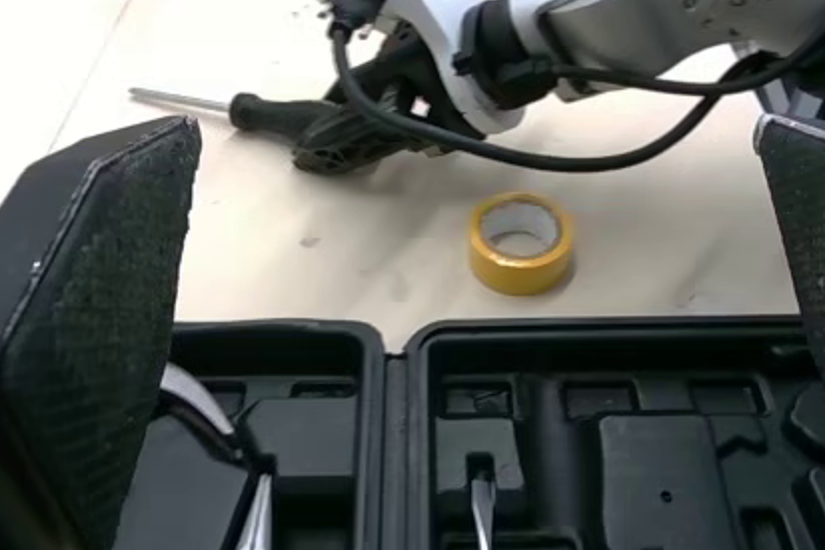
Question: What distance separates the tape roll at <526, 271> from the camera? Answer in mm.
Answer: approximately 346 mm

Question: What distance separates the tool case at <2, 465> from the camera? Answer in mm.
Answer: approximately 59 mm

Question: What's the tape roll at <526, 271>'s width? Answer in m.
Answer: approximately 0.046 m

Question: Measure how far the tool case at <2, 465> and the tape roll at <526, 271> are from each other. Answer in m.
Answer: approximately 0.295 m

